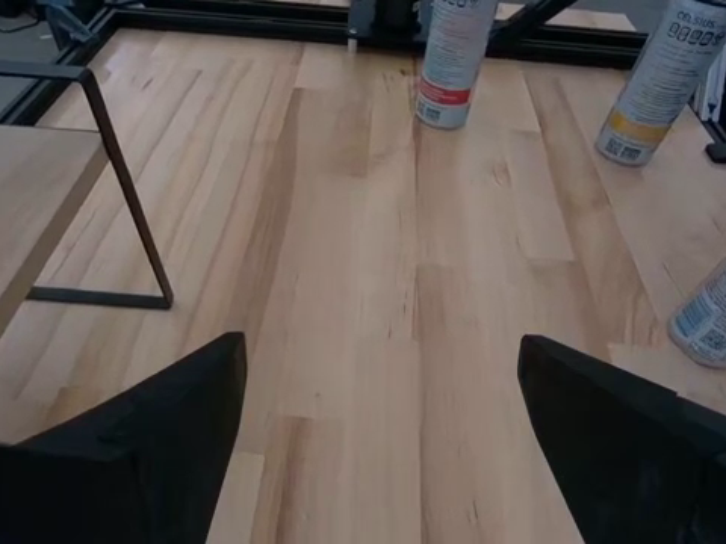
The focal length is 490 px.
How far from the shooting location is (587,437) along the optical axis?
83 millimetres

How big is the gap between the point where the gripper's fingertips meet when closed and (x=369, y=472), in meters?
0.21

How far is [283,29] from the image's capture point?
0.64 metres

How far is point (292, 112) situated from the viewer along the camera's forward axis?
53.0 cm

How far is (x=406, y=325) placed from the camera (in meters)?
0.36

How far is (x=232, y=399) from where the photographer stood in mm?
92

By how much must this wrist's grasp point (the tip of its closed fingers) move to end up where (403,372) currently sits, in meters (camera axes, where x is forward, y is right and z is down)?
(0.225, 0.020, 0.048)

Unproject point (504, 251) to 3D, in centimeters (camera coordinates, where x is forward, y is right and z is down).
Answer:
(41.7, 11.9, -1.7)

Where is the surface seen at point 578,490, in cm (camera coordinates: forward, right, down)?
(8.6, 3.8, 3.9)

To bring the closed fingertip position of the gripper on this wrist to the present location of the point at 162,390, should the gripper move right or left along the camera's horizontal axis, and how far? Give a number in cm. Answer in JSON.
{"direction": "left", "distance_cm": 3.8}

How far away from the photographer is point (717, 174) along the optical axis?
51.4cm

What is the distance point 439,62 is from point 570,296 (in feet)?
0.84

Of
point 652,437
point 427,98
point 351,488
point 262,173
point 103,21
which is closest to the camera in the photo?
point 652,437

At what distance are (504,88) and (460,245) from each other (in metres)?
0.28

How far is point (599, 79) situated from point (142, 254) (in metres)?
0.58

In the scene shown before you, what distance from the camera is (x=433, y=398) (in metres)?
0.33

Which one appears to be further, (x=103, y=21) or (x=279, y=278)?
(x=103, y=21)

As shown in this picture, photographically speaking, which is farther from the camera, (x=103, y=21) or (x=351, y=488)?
(x=103, y=21)

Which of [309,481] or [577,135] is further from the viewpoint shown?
[577,135]

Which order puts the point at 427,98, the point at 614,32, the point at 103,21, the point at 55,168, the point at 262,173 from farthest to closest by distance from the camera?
the point at 614,32
the point at 103,21
the point at 427,98
the point at 262,173
the point at 55,168

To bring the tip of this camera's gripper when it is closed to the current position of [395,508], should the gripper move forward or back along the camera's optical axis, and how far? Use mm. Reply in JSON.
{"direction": "forward", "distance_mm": 168}

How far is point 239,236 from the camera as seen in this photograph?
40.7cm

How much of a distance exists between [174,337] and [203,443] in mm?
282

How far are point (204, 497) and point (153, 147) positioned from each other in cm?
46.4

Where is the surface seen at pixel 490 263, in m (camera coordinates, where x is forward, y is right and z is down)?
(0.406, 0.105, -0.007)

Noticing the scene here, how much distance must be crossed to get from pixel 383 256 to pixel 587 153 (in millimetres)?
272

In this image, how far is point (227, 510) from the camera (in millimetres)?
270
